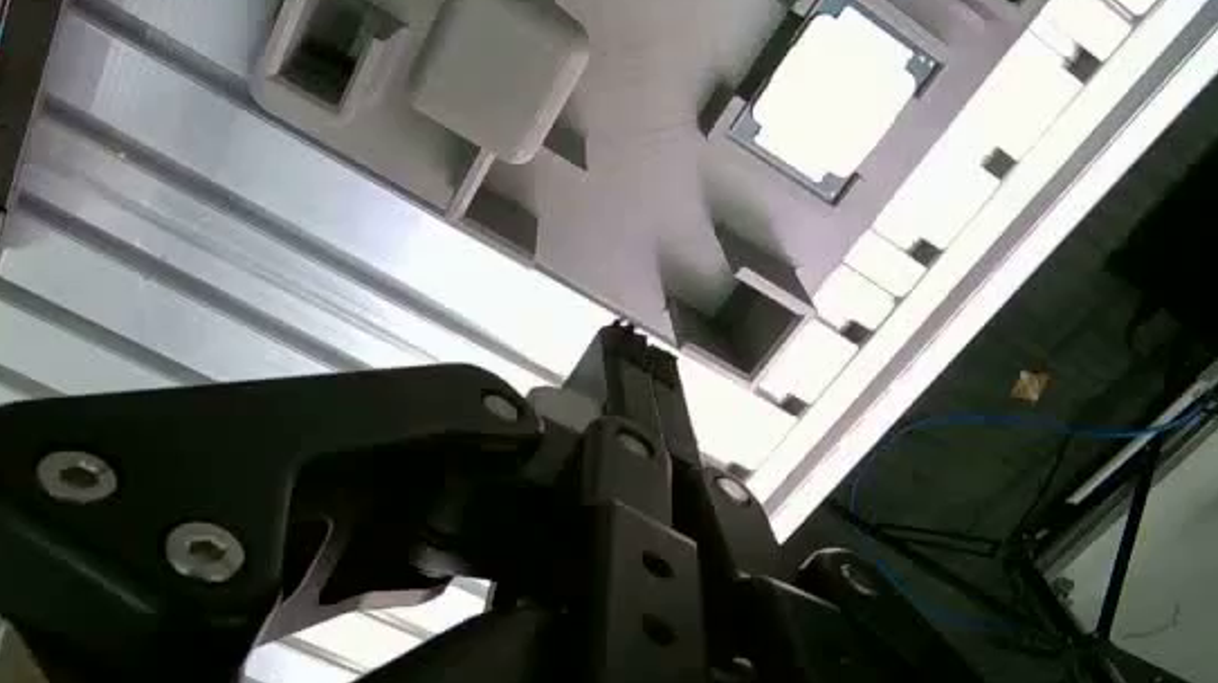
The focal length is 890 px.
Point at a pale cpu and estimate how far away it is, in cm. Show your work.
Position in the image: (834, 82)
Edges: (782, 61), (887, 131)
Size in pixels = sqrt((887 - 782)^2 + (131 - 61)^2) = 126 px
Real size ≈ 4.3 cm
Depth = focal length * real size / size in pixels = 890 * 4.3 / 126 = 30.4 cm
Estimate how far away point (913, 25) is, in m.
0.282
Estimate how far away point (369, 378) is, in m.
0.111
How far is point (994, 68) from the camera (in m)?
0.297
